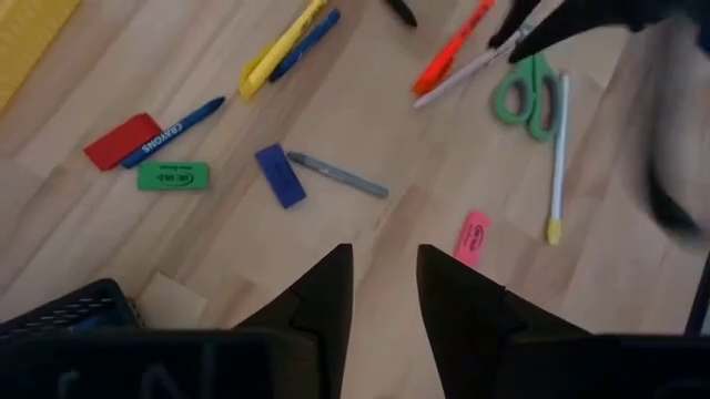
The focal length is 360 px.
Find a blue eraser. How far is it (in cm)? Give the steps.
Location: (272, 160)
Edges: (266, 147), (295, 203)
Apparent span = sqrt((295 - 266)^2 + (203 - 147)^2) = 63 px
Actual span ≈ 5.0 cm
Depth = focal length * actual span / apparent span = 360 * 5.0 / 63 = 28.6 cm
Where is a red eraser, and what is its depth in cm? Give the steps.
Location: (134, 133)
Edges: (93, 161), (154, 121)
Apparent span = sqrt((154 - 93)^2 + (161 - 121)^2) = 73 px
Actual span ≈ 4.9 cm
Depth = focal length * actual span / apparent span = 360 * 4.9 / 73 = 24.2 cm
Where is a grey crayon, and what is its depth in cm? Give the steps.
Location: (304, 160)
Edges: (287, 153), (388, 195)
Apparent span = sqrt((388 - 287)^2 + (195 - 153)^2) = 109 px
Actual span ≈ 8.9 cm
Depth = focal length * actual span / apparent span = 360 * 8.9 / 109 = 29.4 cm
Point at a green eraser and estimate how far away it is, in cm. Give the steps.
Location: (161, 175)
Edges: (138, 175), (208, 175)
Apparent span = 208 - 138 = 70 px
Actual span ≈ 4.8 cm
Depth = focal length * actual span / apparent span = 360 * 4.8 / 70 = 24.7 cm
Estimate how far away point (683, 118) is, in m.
0.410
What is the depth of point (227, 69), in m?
0.285
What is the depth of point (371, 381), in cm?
28.6
